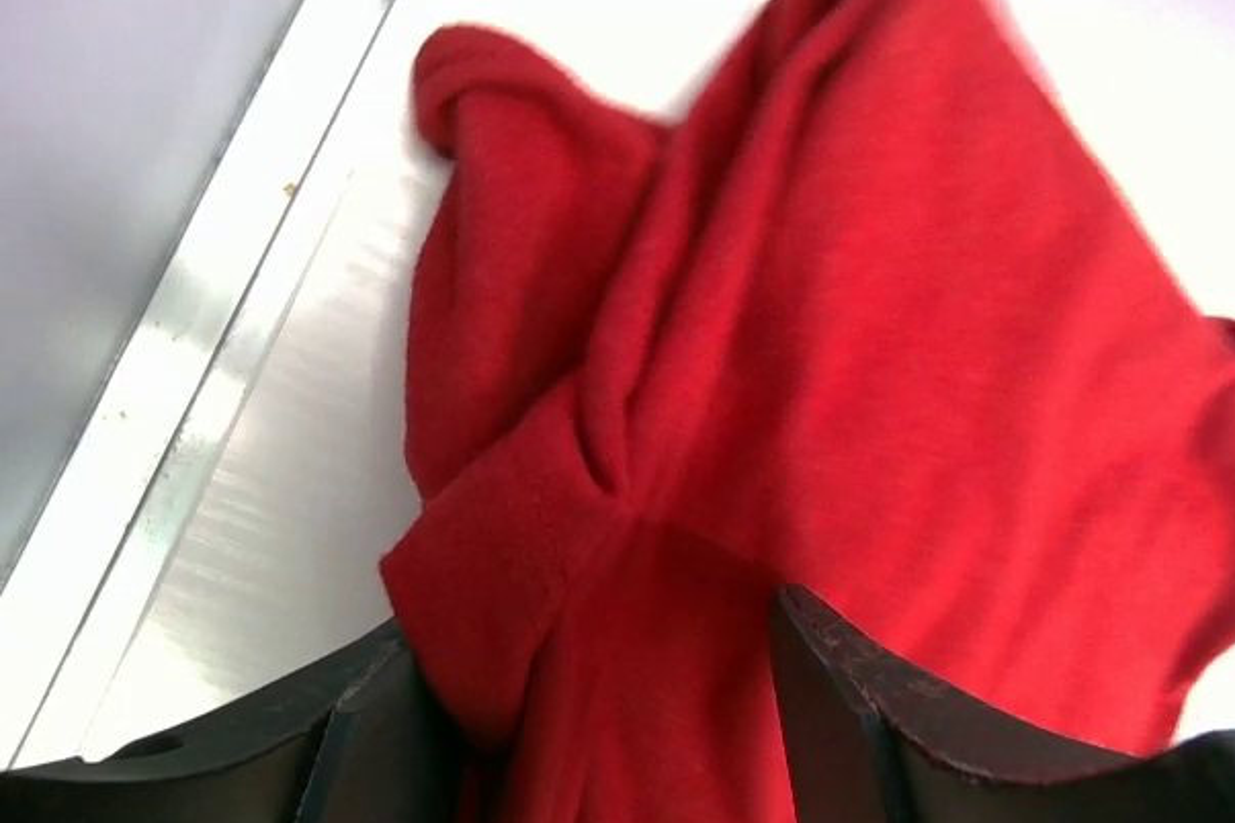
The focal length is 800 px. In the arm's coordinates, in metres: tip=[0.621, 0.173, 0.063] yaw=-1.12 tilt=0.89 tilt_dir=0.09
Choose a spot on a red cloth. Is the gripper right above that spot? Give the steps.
Red cloth: at (840, 332)
Where the gripper would land: (629, 583)
Offset right in the image ≈ 0.039 m
Offset up in the image ≈ 0.047 m
Image right, in the arm's axes = (cos(yaw), sin(yaw)) = (cos(-1.12), sin(-1.12)) = (0.436, -0.900)
Image up, in the arm's axes = (-sin(yaw), cos(yaw)) = (0.900, 0.436)
Move = offset right × image right + offset up × image up = 0.039 × (0.436, -0.900) + 0.047 × (0.900, 0.436) = (0.059, -0.015) m
Target = tip + move = (0.621, 0.173) + (0.059, -0.015) = (0.680, 0.158) m
Length of the move = √(0.059² + (-0.015)²) = 0.061 m
Lined up (within 0.02 m)? 0.061 ≥ 0.02, so no
